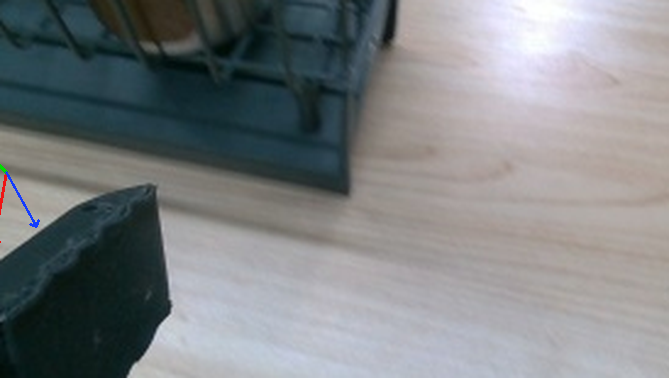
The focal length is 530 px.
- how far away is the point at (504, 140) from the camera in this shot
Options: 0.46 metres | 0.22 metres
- 0.22 metres
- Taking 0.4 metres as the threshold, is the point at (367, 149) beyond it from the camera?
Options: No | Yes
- No
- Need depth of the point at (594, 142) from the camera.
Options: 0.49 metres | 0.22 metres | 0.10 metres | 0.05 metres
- 0.22 metres
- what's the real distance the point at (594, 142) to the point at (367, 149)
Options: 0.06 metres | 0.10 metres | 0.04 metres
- 0.10 metres
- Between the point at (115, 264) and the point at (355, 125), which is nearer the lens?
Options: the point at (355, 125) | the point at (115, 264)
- the point at (115, 264)
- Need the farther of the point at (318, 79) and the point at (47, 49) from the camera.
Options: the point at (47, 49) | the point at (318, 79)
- the point at (47, 49)
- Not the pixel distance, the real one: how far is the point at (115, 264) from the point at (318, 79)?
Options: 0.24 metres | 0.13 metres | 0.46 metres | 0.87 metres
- 0.13 metres
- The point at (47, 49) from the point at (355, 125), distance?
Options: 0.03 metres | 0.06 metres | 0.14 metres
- 0.14 metres
